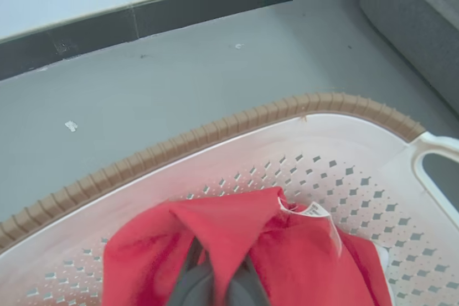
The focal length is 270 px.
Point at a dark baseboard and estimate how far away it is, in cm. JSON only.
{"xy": [34, 50], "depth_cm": 32.1}
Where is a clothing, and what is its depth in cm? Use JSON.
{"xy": [310, 276], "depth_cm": 15.4}
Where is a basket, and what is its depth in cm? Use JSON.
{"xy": [145, 161], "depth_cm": 13.2}
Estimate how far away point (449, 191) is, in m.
0.311
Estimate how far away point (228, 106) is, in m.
0.335
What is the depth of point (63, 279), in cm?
16.3
